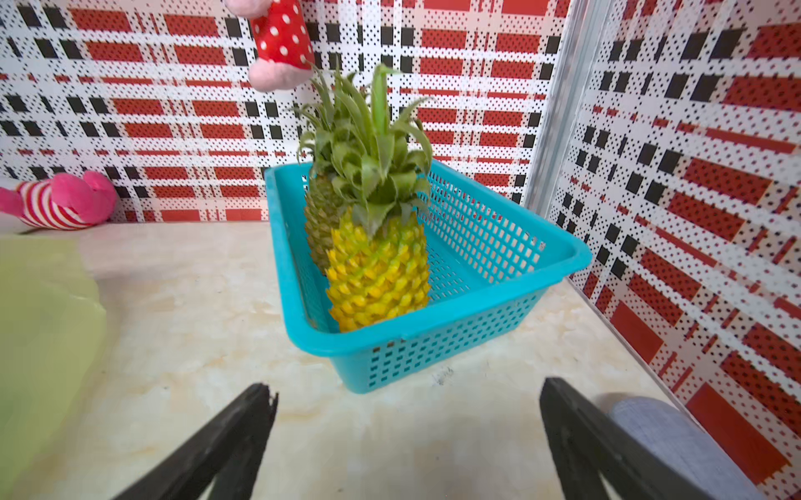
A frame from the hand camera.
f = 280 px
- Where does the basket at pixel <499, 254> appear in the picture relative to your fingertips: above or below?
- The basket at pixel <499, 254> appears above the fingertips in the picture.
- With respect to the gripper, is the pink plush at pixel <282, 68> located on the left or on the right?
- left
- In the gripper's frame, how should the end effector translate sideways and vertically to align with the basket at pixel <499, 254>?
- The sideways and vertical offset from the gripper's axis to the basket at pixel <499, 254> is 11.5 cm to the right and 7.4 cm down.
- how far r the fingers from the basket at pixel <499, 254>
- approx 27.8 cm
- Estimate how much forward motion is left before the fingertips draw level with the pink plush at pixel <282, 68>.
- Looks like 32.5 cm.
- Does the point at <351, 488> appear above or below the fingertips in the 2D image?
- The point at <351, 488> appears below the fingertips in the 2D image.
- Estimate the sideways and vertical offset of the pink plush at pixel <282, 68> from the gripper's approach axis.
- Go 14.9 cm to the left and 11.6 cm up.
